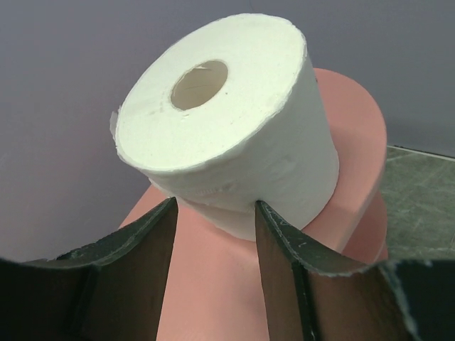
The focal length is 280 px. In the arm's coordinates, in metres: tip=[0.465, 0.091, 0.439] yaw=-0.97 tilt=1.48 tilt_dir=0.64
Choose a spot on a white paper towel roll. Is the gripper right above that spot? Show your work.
White paper towel roll: pixel (222, 122)
Going straight down, the gripper lands at: (215, 205)
Offset right in the image ≈ 0.022 m
Offset up in the image ≈ 0.016 m
Image right, in the arm's axes = (cos(yaw), sin(yaw)) = (cos(-0.97), sin(-0.97)) = (0.565, -0.825)
Image up, in the arm's axes = (-sin(yaw), cos(yaw)) = (0.825, 0.565)
Move = offset right · image right + offset up · image up = 0.022 · (0.565, -0.825) + 0.016 · (0.825, 0.565) = (0.026, -0.009) m
Goal = tip + move = (0.465, 0.091) + (0.026, -0.009) = (0.491, 0.082) m
Distance to move = √(0.026² + (-0.009)²) = 0.028 m
Lined up (within 0.02 m)? 0.028 ≥ 0.02, so no
